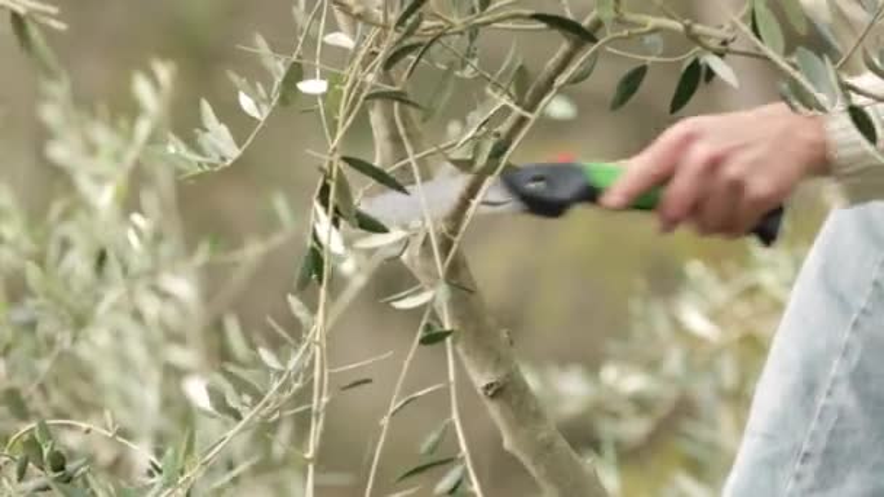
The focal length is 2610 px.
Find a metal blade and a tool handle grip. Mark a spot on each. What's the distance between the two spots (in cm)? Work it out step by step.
Metal blade: pixel (435, 201), depth ~ 203.5 cm
Tool handle grip: pixel (592, 186), depth ~ 195.7 cm
Gap across the image ~ 11.8 cm
Depth gap = 203.5 - 195.7 = 7.8 cm
Total distance = sqrt(gap across the image**2 + depth gap**2) = sqrt(11.8**2 + 7.8**2) = 14.1 cm
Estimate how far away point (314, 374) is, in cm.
198.6
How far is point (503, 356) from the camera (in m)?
2.119
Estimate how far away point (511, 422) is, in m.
2.135
